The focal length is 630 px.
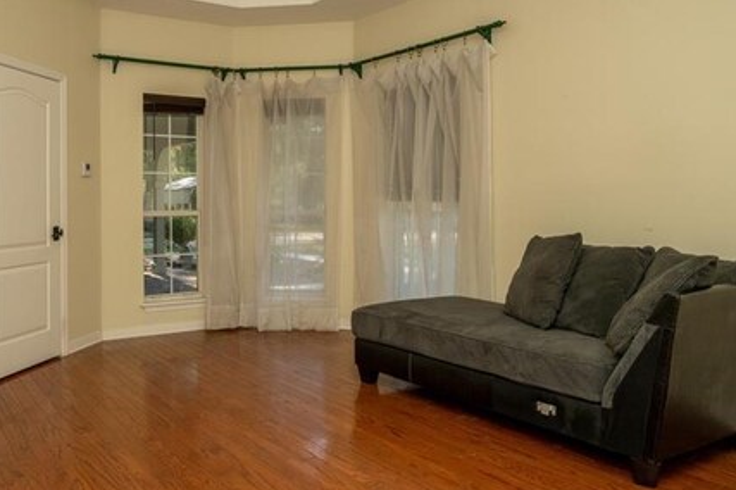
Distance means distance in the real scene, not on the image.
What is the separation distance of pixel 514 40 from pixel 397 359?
220 cm

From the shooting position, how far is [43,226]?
13.6 feet

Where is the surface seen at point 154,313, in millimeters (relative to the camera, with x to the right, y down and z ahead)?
(-1806, 575, 5190)

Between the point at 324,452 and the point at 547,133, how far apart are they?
238cm

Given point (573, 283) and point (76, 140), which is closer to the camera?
point (573, 283)

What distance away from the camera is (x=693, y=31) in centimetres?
331

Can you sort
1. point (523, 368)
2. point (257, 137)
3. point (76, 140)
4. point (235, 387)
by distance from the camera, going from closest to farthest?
point (523, 368) < point (235, 387) < point (76, 140) < point (257, 137)

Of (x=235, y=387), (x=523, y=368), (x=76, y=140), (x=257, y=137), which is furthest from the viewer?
(x=257, y=137)

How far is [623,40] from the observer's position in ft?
11.8

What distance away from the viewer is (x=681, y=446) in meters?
2.76

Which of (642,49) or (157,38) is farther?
(157,38)

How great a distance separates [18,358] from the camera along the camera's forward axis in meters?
3.95

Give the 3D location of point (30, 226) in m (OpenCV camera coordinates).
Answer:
(-2.27, -0.12, 4.01)

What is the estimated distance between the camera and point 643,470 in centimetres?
269

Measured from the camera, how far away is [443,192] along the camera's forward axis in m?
4.57

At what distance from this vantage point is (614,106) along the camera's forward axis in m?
3.67

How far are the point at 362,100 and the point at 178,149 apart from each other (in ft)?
5.38

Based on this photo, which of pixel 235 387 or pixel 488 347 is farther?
pixel 235 387

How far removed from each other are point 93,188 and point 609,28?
3.77m

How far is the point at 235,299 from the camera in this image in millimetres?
5338

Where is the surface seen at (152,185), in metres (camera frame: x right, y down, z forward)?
(-1.83, -0.50, 5.15)

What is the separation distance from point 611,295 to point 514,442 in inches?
33.5

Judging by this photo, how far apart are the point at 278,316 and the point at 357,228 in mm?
1014
